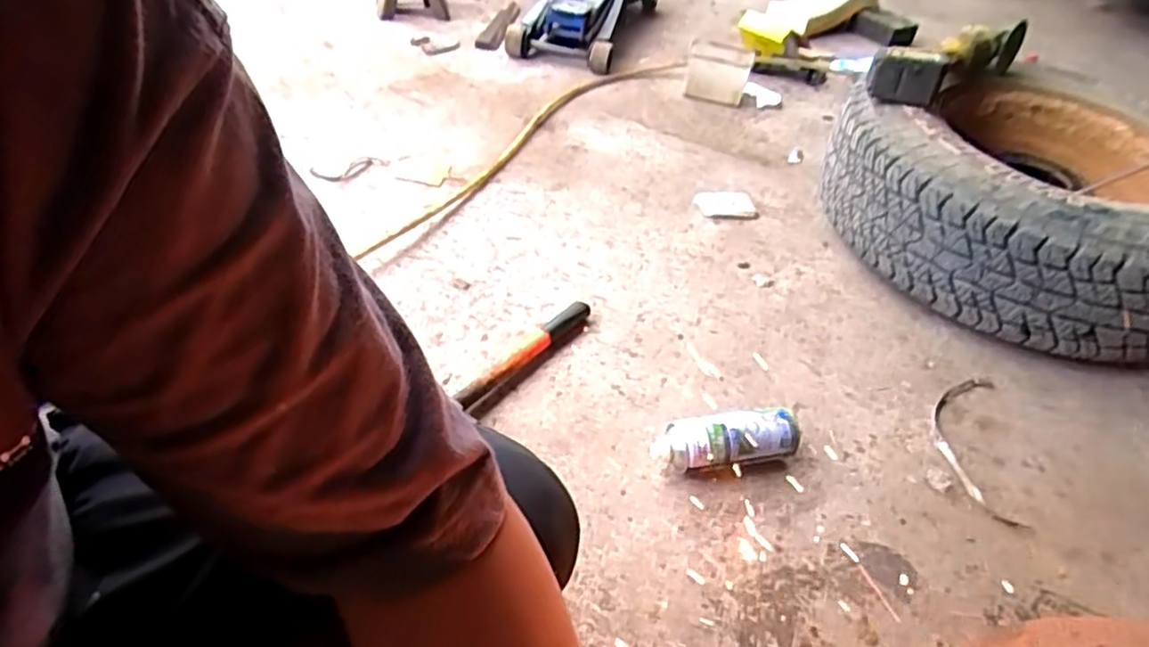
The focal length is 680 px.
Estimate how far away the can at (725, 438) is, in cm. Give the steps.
Endpoints: (650, 448), (799, 429)
Physical size ≈ 19.3 cm
Size in pixels = sqrt((799 - 650)^2 + (448 - 429)^2) = 150 px
Distance from the camera = focal length * physical size / size in pixels = 680 * 19.3 / 150 = 87.5 cm
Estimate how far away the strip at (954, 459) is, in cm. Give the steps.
Endpoints: (976, 377), (1010, 526)
Physical size ≈ 21.4 cm
Size in pixels = sqrt((1010 - 976)^2 + (526 - 377)^2) = 153 px
Distance from the camera = focal length * physical size / size in pixels = 680 * 21.4 / 153 = 95.1 cm
